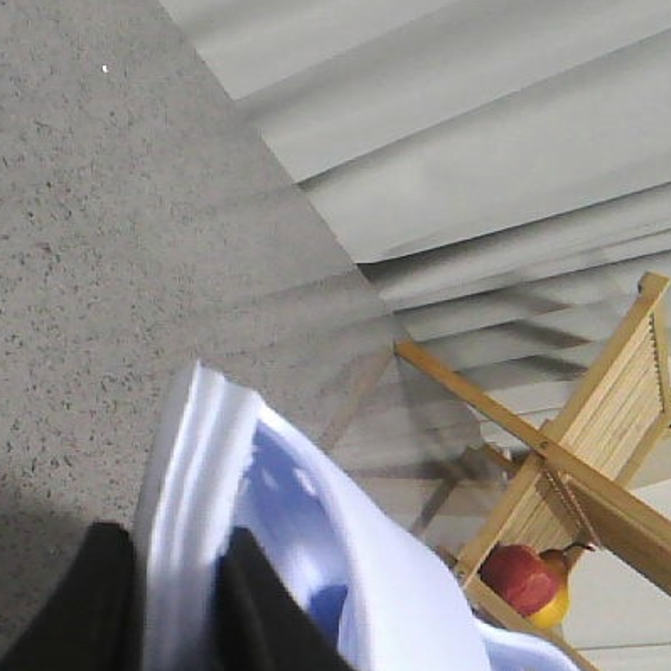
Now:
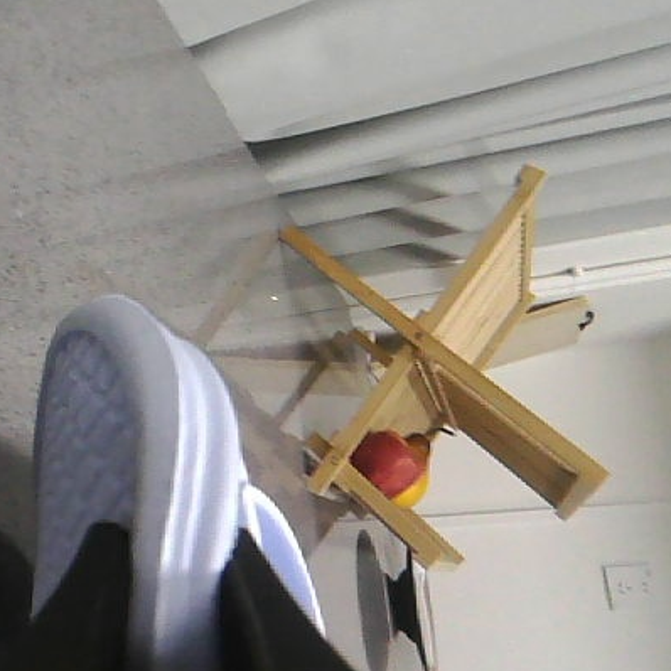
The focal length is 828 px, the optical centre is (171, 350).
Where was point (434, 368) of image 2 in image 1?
[564, 479]
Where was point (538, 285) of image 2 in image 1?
out of view
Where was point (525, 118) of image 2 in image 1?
[643, 231]
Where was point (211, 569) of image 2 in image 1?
moved
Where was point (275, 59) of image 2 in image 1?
[381, 187]
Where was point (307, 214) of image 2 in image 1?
[425, 330]
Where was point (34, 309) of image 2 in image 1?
[148, 411]
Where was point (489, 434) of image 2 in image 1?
[634, 554]
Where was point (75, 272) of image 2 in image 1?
hidden
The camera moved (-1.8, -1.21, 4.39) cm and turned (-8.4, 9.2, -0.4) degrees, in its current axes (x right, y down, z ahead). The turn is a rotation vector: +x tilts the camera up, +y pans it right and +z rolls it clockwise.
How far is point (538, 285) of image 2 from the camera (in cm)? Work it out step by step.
Same point in image 1: out of view, so can't triangulate
Depth: about 127.8 cm
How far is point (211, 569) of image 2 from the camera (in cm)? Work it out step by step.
Same point in image 1: it moved, so can't triangulate
Depth: about 10.0 cm
